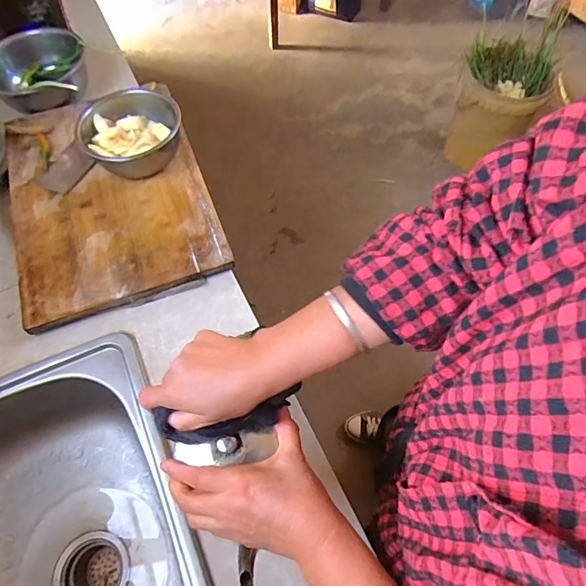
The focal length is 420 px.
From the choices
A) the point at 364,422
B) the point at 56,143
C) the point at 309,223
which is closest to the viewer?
the point at 56,143

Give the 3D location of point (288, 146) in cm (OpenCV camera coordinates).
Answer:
(-1.8, -61.1, 177.4)

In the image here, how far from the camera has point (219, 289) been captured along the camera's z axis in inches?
24.74

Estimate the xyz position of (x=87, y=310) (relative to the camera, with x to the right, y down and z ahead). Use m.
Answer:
(-0.295, 0.026, 0.594)

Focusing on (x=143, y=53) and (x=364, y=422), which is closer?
(x=364, y=422)

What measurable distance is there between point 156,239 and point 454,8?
2.144m

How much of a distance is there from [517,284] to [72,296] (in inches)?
22.85

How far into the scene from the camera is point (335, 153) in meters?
1.792

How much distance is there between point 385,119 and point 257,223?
78.6 centimetres

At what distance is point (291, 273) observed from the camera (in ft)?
4.589

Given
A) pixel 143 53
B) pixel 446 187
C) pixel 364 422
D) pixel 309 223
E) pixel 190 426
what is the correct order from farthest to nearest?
pixel 143 53, pixel 309 223, pixel 364 422, pixel 190 426, pixel 446 187

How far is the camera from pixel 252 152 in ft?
5.447

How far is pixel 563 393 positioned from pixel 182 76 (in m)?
2.258

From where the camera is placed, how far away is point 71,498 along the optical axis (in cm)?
62.8

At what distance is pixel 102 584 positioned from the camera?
2.005ft

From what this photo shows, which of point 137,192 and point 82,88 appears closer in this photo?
point 137,192

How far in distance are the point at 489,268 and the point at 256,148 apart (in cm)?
154.6

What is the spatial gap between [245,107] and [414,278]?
1.694 metres

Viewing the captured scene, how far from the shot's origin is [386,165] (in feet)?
5.672

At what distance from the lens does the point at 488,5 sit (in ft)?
6.888

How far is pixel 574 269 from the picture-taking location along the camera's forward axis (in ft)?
0.690

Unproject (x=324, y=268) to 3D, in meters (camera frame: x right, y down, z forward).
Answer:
(0.107, -0.081, 1.436)

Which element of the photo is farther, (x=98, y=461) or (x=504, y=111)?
(x=504, y=111)
